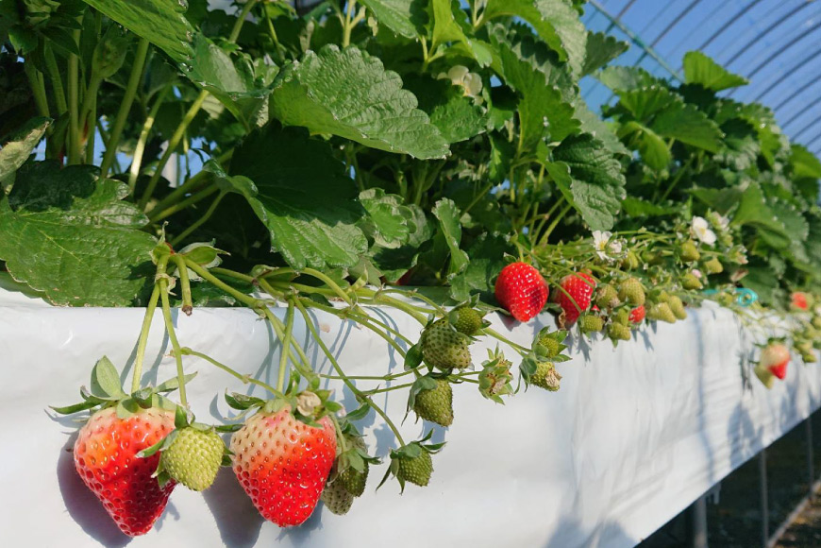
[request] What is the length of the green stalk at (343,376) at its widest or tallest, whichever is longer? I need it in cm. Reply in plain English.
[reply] 7.0cm end to end.
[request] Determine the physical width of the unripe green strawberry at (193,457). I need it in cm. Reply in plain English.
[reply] About 2.1cm, judging by the image.
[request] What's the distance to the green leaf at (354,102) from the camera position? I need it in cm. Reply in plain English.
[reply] Close to 53.0cm.
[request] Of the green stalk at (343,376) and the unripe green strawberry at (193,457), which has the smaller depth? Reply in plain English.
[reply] The closer one is the unripe green strawberry.
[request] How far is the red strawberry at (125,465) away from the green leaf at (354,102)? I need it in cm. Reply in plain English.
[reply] Around 23.7cm.
